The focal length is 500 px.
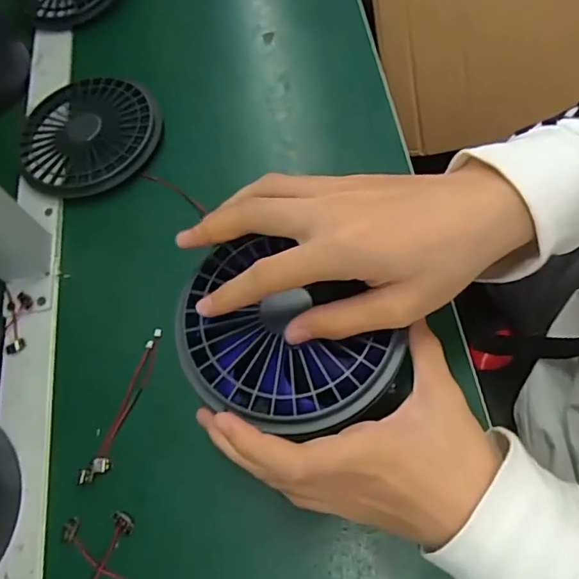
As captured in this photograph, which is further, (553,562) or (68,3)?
(68,3)

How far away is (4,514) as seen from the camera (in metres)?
0.338

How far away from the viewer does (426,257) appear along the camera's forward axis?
0.809 feet

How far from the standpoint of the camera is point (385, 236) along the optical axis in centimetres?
24.6

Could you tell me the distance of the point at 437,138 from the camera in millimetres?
683

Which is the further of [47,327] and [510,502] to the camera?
[47,327]

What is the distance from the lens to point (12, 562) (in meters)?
0.325

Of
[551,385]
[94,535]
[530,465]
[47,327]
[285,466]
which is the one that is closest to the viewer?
[285,466]

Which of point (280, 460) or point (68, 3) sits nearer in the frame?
point (280, 460)

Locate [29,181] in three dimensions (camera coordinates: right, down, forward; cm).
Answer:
(-22.7, -9.4, 44.1)

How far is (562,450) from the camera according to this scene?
426mm

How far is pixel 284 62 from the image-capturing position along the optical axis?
0.470 meters

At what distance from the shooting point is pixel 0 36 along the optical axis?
503mm

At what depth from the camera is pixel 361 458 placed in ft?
0.822

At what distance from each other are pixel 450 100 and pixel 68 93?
0.457 metres

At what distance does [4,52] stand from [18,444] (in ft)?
1.287

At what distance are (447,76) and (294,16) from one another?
0.230 m

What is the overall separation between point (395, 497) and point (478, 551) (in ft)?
0.155

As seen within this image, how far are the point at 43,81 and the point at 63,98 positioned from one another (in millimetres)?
85

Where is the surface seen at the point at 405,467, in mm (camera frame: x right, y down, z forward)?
(58, 90, 255)

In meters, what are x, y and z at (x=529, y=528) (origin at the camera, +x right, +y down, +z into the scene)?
(0.121, 0.121, 0.254)

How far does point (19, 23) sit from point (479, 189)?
506mm

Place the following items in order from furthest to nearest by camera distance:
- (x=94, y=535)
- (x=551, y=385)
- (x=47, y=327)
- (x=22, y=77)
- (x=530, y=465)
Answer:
1. (x=22, y=77)
2. (x=551, y=385)
3. (x=47, y=327)
4. (x=94, y=535)
5. (x=530, y=465)
